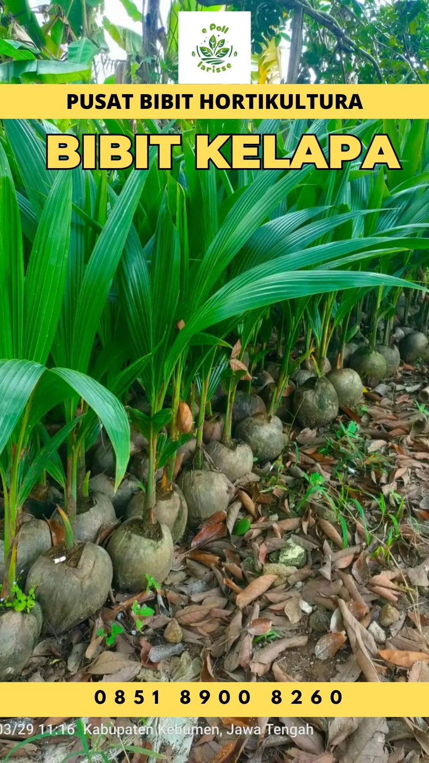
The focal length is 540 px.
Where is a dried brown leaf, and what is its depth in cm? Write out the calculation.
Position in the image: (108, 663)
Edges: (87, 669), (127, 658)
Size in the image = √((127 - 87)² + (669 - 658)²) = 41 px
Real size ≈ 12.0 cm
Depth = focal length · real size / size in the image = 540 · 12.0 / 41 = 158.0 cm
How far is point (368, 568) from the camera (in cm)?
186.6
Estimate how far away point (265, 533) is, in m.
2.034
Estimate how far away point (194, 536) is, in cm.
197.8
